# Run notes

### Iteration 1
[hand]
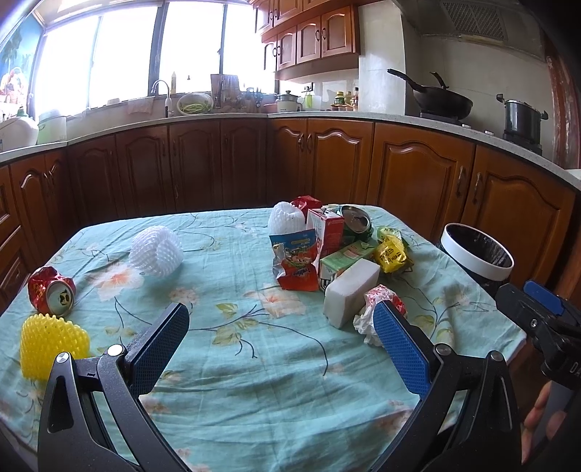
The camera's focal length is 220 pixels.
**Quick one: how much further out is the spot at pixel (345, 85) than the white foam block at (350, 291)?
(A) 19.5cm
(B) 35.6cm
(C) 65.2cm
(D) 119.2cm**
(D)

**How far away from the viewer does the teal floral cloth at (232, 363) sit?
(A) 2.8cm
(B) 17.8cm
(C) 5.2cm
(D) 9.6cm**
(B)

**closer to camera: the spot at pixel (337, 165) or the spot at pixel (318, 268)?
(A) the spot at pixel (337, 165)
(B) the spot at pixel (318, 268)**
(B)


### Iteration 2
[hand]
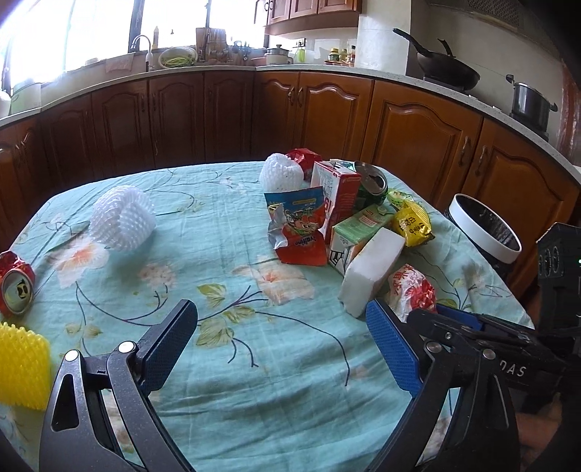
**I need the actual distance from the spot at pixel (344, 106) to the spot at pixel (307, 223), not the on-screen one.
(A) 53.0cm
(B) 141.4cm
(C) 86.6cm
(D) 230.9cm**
(C)

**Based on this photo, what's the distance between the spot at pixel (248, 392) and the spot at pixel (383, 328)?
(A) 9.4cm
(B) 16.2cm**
(A)

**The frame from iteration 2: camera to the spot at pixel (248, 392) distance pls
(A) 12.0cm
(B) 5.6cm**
(A)

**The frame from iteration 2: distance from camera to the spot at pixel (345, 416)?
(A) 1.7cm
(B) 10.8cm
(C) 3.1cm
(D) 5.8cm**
(B)


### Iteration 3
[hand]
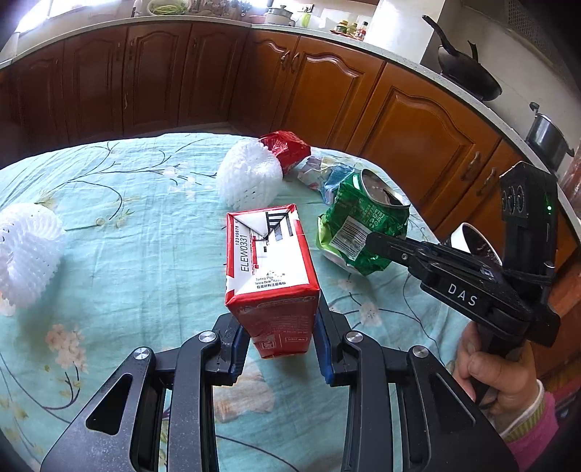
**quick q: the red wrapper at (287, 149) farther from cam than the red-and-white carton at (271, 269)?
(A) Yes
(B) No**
(A)

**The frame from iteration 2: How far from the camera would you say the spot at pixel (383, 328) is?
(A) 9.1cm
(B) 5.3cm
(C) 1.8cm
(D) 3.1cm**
(A)

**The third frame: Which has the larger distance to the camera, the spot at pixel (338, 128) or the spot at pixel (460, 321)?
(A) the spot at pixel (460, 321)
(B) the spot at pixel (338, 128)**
(B)

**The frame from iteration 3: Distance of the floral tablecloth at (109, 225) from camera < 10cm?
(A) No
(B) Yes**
(A)

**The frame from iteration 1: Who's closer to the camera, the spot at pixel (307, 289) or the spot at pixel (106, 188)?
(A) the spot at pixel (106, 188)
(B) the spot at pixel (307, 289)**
(B)

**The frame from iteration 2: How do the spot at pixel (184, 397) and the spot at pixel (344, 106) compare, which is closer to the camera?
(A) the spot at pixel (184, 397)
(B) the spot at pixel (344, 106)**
(A)

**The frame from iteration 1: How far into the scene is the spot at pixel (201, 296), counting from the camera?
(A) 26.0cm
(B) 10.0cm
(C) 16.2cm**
(A)

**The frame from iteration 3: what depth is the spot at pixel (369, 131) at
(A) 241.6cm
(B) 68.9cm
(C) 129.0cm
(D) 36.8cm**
(B)

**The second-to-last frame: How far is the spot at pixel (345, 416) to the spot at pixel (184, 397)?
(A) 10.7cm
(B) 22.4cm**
(A)

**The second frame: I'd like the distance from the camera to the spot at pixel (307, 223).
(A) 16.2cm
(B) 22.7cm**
(B)

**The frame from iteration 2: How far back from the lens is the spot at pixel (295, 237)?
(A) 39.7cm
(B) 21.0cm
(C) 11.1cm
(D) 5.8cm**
(B)

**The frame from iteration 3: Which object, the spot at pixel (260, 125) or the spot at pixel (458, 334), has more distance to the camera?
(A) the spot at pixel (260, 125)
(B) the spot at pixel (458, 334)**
(A)

